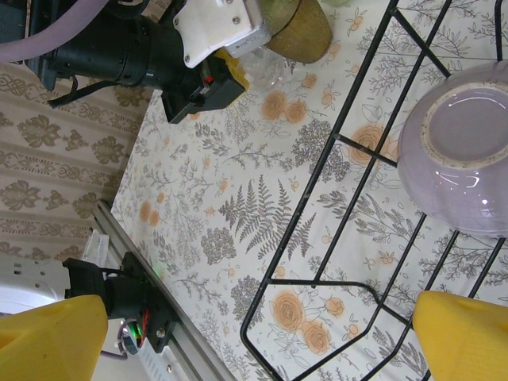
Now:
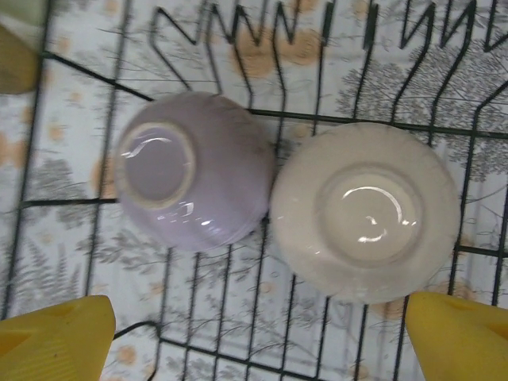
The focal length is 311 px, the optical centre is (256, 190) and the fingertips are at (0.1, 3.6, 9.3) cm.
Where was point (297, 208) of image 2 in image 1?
out of view
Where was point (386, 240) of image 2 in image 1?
out of view
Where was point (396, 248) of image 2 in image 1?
out of view
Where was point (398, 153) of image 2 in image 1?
out of view
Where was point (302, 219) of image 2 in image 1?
out of view
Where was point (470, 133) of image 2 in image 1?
out of view
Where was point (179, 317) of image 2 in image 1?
[400, 294]
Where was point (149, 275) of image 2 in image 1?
[381, 243]
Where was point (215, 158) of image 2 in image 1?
out of view
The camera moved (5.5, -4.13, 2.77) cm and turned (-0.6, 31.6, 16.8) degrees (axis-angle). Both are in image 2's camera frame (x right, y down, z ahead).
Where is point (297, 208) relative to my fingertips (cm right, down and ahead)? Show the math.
Match in image 1: out of view, so can't triangulate
Depth ≈ 17.2 cm
Right of the camera = (x - centre x) * depth / focal length = (297 - 256) * 17.2 / 311 = 2.3 cm
Down from the camera = (y - centre y) * depth / focal length = (208 - 190) * 17.2 / 311 = 1.0 cm
Offset = (right, down, depth) - fingertips = (2.3, 1.0, 17.2) - (0.1, 3.6, 9.3) = (2.2, -2.6, 7.9) cm
Would the fingertips close on that exact spot? no
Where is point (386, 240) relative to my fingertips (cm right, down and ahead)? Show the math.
Match in image 1: out of view, so can't triangulate
Depth ≈ 14.7 cm
Right of the camera = (x - centre x) * depth / focal length = (386 - 256) * 14.7 / 311 = 6.1 cm
Down from the camera = (y - centre y) * depth / focal length = (240 - 190) * 14.7 / 311 = 2.4 cm
Offset = (right, down, depth) - fingertips = (6.1, 2.4, 14.7) - (0.1, 3.6, 9.3) = (6.0, -1.2, 5.4) cm
Would the fingertips close on that exact spot? no
